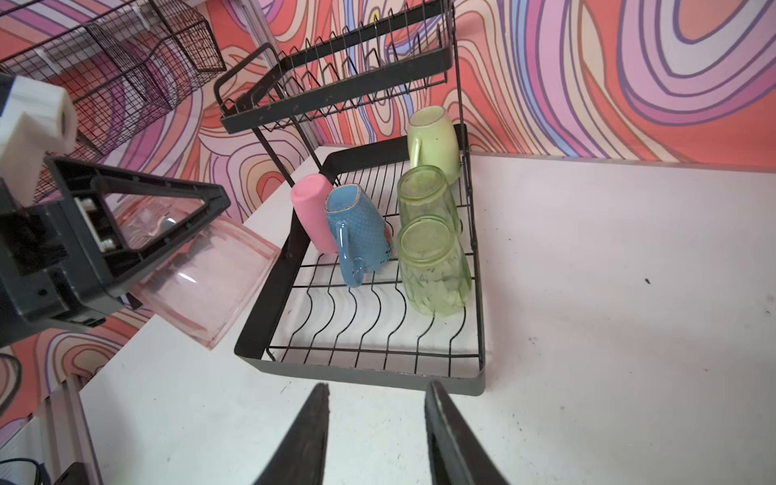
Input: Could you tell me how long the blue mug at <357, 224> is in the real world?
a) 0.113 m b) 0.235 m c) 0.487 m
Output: a
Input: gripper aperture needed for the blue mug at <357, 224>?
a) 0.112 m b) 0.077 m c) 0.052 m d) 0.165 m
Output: b
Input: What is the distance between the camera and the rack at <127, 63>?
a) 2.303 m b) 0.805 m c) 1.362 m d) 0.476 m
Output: d
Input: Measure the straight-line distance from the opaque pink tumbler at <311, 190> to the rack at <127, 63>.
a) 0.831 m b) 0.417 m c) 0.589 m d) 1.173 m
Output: b
